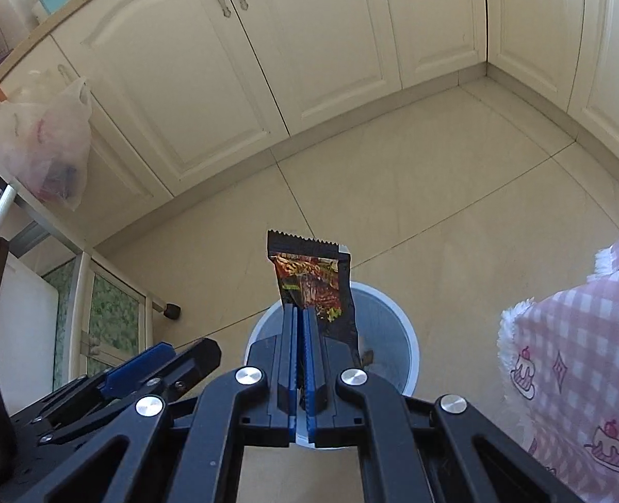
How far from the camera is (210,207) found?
1.04m

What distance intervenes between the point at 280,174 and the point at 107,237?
0.66 meters

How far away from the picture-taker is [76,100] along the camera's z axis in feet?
1.76

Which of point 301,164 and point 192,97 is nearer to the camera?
point 192,97

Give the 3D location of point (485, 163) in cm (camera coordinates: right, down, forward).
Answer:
(53.2, -25.7, 82.7)

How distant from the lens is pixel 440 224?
770 millimetres

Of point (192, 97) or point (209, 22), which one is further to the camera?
point (192, 97)

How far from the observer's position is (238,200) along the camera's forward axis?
101.6cm

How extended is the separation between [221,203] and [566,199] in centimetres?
108.9

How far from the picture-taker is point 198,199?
1050mm

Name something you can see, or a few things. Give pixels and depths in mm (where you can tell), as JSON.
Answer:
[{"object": "dark snack wrapper", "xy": [314, 285], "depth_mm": 138}, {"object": "plastic bag", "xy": [40, 147], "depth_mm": 524}, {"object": "pink checked tablecloth", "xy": [607, 363]}]

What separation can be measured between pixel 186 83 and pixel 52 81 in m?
0.38

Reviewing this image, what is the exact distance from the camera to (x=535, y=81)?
0.79 m

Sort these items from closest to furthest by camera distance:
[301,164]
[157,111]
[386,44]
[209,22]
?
1. [209,22]
2. [157,111]
3. [386,44]
4. [301,164]

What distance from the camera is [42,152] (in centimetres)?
53.2

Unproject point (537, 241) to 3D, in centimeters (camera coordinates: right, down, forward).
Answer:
(58.3, -1.8, 66.4)

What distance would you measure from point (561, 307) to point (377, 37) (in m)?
0.91

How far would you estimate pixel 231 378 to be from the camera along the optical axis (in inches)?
3.18
